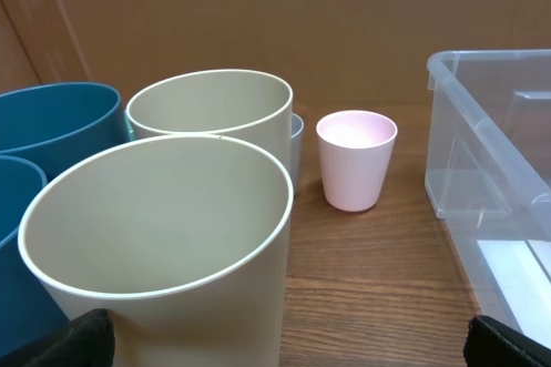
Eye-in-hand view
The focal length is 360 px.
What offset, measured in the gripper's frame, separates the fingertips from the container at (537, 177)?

Right: 5.0 inches, up: 0.0 inches and forward: 4.0 inches

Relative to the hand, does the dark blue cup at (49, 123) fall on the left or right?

Left

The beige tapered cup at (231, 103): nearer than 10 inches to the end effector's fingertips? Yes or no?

Yes

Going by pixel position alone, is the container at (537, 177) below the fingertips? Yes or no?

No

